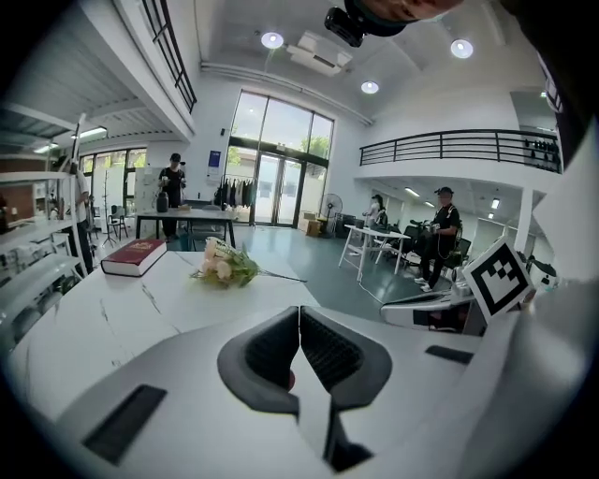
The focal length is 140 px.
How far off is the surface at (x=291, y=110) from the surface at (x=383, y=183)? Looks like 4.55 metres.
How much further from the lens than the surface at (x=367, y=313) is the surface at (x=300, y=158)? 3.13 metres more distance.
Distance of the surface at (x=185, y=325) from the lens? 0.21 metres, roughly.
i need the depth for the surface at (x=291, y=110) That's 3.91 metres.
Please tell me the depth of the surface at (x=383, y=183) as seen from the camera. About 5.28 metres.
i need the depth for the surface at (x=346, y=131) About 4.50 metres from the camera.
